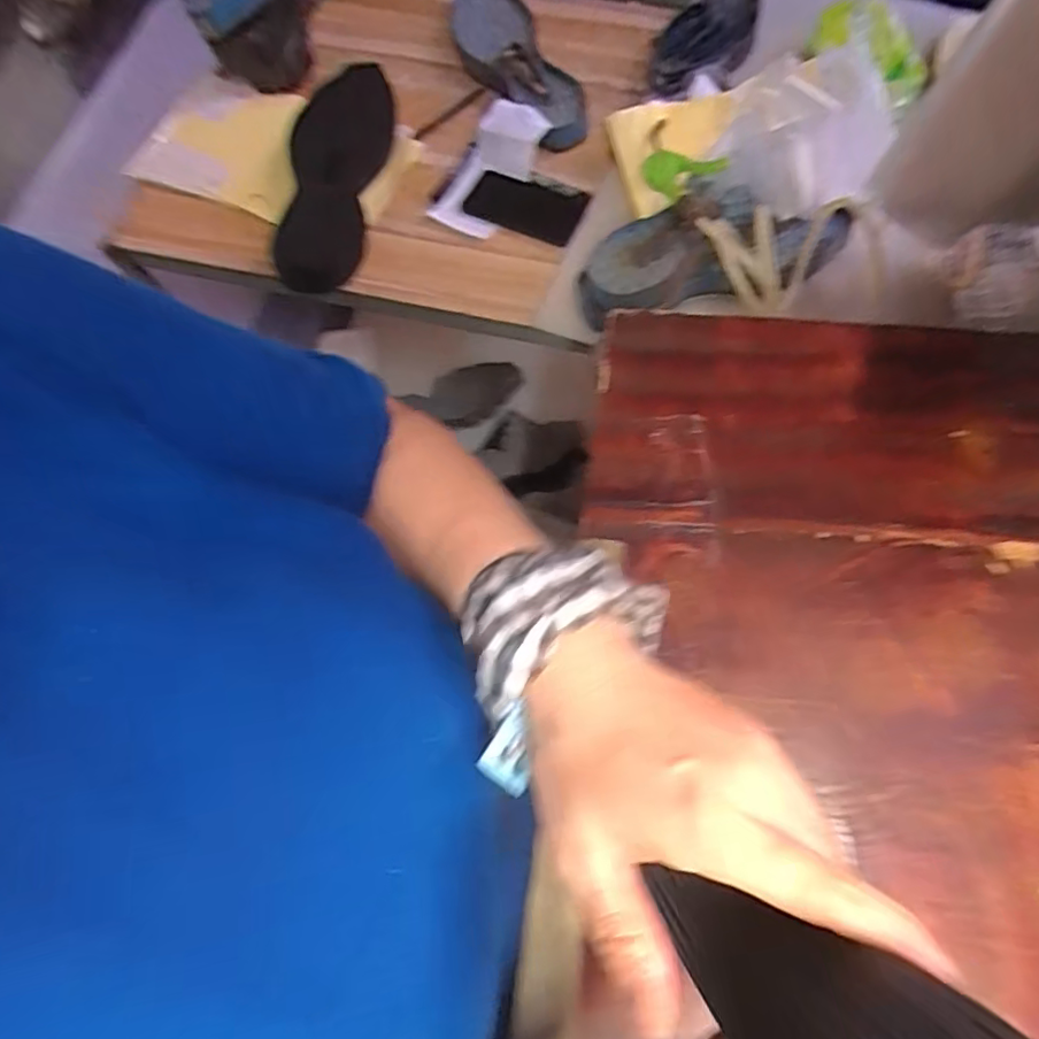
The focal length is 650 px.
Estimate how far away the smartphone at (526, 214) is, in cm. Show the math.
Edges: (472, 187), (580, 223)
Actual size parallel to the image plane: about 15.0 cm
Apparent size = sqrt((580 - 472)^2 + (223 - 187)^2) = 114 px
Distance = focal length * actual size / apparent size = 650 * 15.0 / 114 = 85.5 cm
